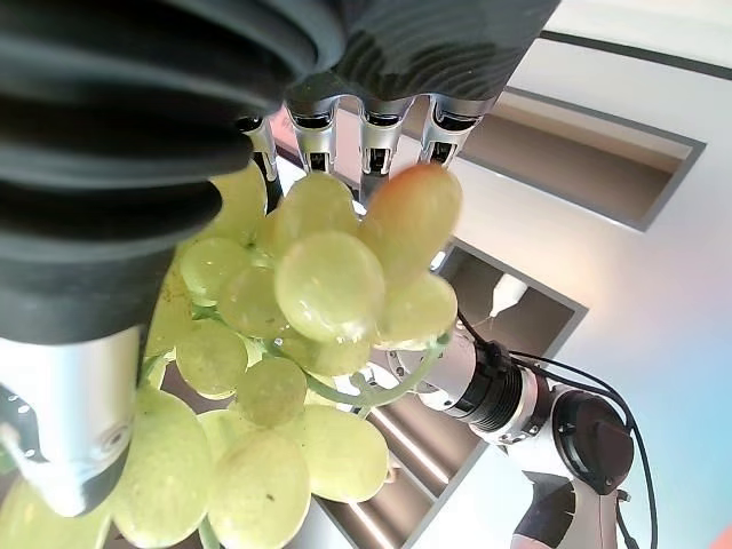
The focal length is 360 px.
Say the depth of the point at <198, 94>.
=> 5 centimetres
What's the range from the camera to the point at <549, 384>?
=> 33 centimetres
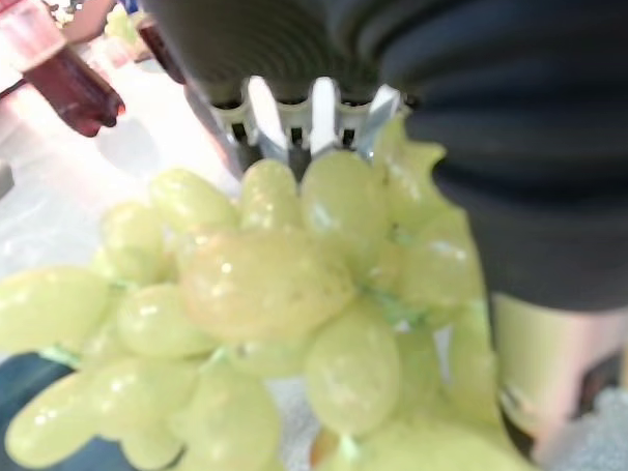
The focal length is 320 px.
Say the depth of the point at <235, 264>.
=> 7 centimetres
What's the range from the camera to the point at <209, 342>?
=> 8 centimetres
